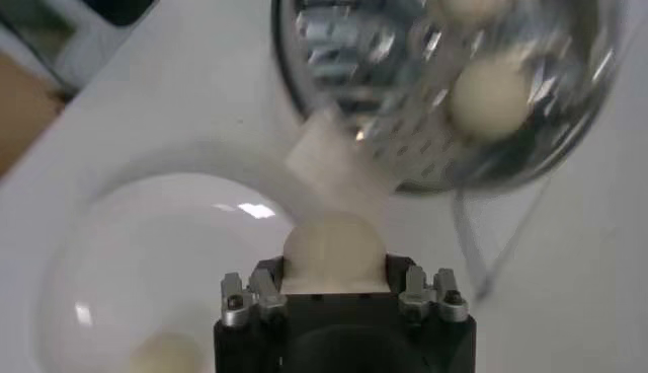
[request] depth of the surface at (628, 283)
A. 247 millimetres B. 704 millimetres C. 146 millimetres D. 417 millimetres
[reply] D
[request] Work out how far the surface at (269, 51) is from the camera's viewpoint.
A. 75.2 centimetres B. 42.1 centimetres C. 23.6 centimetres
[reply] B
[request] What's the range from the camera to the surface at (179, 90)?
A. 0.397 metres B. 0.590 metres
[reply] A
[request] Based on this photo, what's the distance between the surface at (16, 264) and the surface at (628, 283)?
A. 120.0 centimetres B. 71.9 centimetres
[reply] B
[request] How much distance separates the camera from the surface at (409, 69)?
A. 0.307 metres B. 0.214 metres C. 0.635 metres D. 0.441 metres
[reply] A
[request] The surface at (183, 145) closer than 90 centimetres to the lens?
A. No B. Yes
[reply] B
